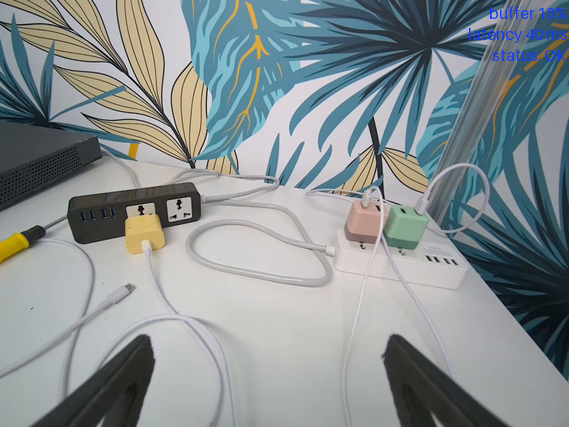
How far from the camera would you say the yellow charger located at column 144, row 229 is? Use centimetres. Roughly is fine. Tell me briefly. It's 29 cm away.
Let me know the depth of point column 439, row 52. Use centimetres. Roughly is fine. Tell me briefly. The depth is 44 cm.
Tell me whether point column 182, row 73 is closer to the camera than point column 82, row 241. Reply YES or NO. NO
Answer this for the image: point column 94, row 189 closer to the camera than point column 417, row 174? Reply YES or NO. YES
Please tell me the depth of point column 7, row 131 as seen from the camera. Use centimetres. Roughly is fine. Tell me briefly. 42 cm or so.
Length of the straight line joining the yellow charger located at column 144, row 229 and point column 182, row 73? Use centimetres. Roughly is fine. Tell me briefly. Roughly 34 cm in a straight line.
